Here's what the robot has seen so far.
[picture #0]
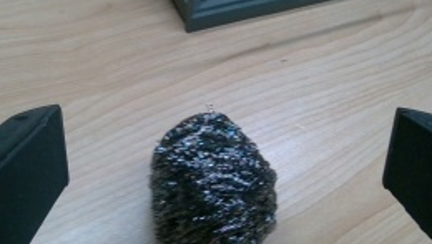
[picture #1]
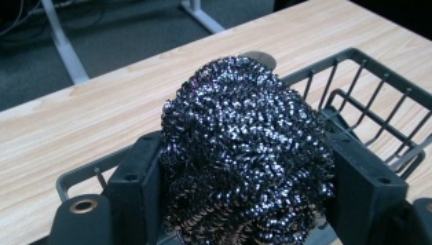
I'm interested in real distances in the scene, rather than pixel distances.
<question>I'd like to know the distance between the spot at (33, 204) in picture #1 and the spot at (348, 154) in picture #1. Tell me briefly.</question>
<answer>Somewhere around 10.2 in.</answer>
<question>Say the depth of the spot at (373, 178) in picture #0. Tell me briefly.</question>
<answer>About 8.3 in.</answer>
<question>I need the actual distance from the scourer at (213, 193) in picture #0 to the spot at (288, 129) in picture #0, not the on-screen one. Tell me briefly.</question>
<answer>That's roughly 4.2 in.</answer>
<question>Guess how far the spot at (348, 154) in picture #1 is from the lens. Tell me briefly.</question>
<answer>3.2 in.</answer>
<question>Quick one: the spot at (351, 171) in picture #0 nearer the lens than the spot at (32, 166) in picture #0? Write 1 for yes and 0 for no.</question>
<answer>0</answer>
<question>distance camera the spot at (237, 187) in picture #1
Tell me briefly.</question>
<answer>2.6 in from the camera.</answer>
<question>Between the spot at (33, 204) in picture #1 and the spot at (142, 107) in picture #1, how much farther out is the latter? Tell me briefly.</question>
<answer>It's 3.3 in farther away.</answer>
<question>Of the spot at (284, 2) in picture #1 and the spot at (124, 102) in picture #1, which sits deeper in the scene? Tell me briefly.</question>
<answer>The spot at (284, 2) in picture #1, it's more distant.</answer>
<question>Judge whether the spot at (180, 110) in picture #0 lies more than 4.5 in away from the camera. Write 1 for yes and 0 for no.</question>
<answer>1</answer>
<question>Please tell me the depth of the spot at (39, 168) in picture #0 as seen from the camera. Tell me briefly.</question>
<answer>The depth is 3.1 in.</answer>
